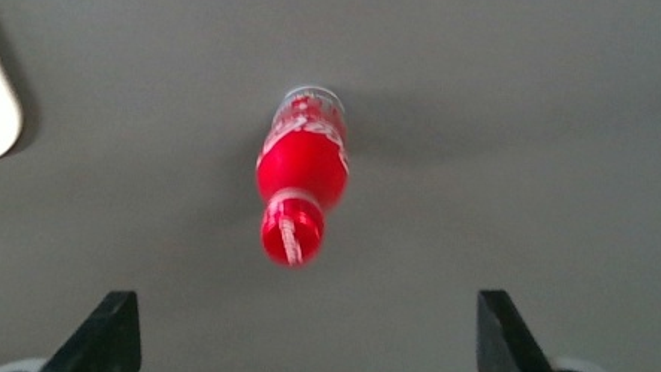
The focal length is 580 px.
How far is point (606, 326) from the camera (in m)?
0.47
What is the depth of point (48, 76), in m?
0.41
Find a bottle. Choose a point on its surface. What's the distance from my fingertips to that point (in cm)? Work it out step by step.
Where the fingertips would meet: at (301, 301), depth ≈ 15.5 cm
Bottle: at (303, 162), depth ≈ 28.7 cm
Forward = object depth − fingertip depth = 28.7 − 15.5 = 13.2 cm
Right of the fingertips ≈ -0.7 cm
Down from the fingertips ≈ -2.4 cm
Total distance = √(forward² + right² + down²) = √(13.2² + (-0.7)² + (-2.4)²) = 13.4 cm
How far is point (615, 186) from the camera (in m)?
0.44
